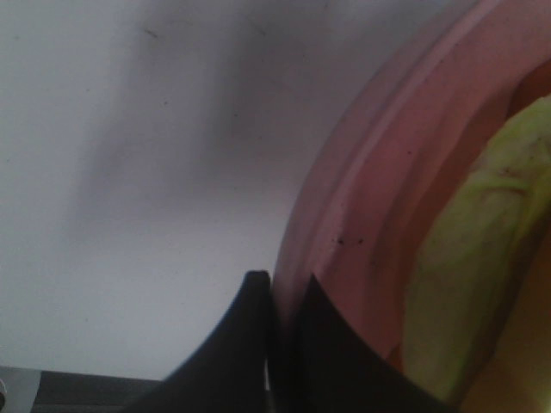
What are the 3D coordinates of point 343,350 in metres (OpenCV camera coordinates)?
(0.012, 0.029, 0.077)

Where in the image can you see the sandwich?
(469, 258)

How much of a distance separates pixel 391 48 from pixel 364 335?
5.33 inches

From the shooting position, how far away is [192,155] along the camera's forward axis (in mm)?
189

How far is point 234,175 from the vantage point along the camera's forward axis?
0.199 metres

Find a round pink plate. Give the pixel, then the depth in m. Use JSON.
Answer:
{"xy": [378, 197], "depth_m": 0.123}

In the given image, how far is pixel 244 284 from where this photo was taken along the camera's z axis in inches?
4.15

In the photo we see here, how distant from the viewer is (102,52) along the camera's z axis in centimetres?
16.4

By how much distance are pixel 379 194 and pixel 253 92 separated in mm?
88

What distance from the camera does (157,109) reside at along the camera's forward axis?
17.8cm

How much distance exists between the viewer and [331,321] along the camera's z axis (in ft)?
0.288

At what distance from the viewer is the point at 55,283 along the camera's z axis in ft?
0.618

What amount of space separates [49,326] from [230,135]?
0.118 metres

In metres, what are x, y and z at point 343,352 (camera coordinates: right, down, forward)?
(0.012, 0.029, 0.077)

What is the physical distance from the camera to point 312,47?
0.191m

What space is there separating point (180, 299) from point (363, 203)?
125 mm

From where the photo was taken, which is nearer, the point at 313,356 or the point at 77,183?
the point at 313,356

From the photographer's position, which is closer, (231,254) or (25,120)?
(25,120)

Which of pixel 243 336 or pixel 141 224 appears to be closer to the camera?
pixel 243 336
